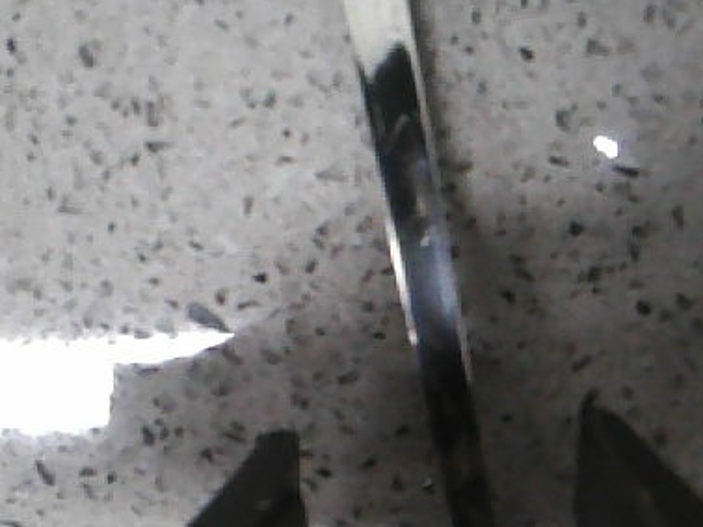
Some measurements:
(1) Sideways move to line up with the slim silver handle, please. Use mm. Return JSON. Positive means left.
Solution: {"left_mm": 5}
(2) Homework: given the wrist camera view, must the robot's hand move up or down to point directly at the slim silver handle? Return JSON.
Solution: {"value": "up"}
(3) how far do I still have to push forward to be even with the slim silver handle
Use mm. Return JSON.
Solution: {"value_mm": 20}
